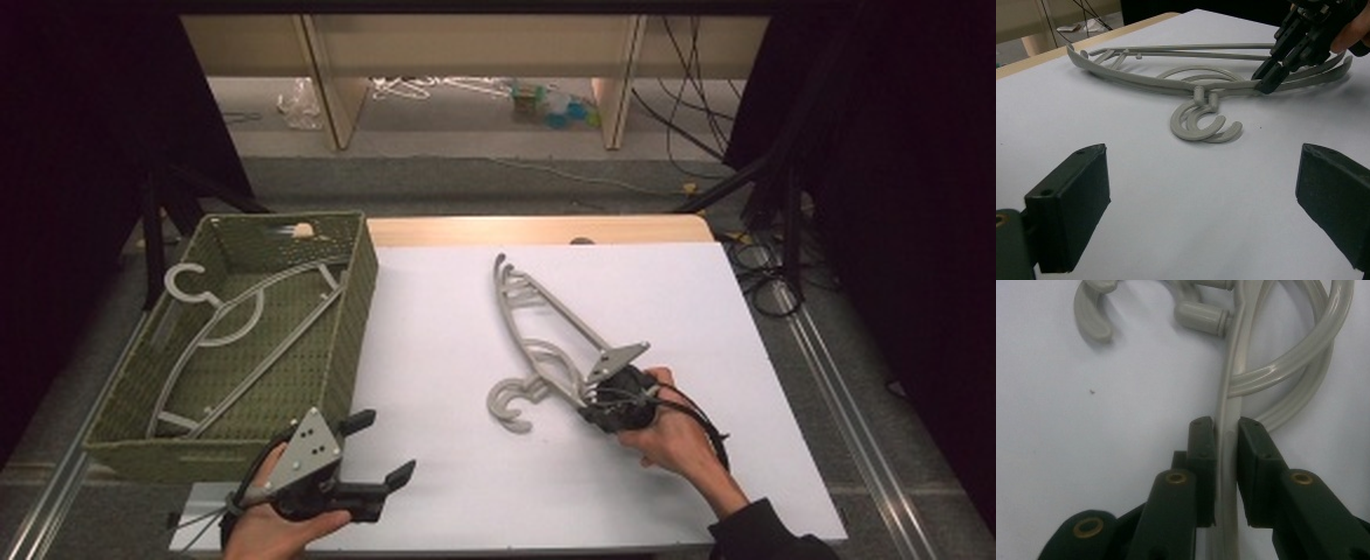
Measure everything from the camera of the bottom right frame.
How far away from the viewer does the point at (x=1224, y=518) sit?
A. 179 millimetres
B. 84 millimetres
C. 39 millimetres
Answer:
B
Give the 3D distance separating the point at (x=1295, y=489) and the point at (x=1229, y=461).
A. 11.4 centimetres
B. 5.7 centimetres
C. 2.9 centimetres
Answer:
C
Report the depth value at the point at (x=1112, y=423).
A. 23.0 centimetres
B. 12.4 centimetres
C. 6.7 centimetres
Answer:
B
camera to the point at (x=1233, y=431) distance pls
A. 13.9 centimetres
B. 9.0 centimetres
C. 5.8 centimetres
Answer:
B
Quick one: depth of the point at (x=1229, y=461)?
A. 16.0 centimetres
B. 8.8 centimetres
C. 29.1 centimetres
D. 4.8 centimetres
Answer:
B
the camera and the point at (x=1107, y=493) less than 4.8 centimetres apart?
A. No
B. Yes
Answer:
A
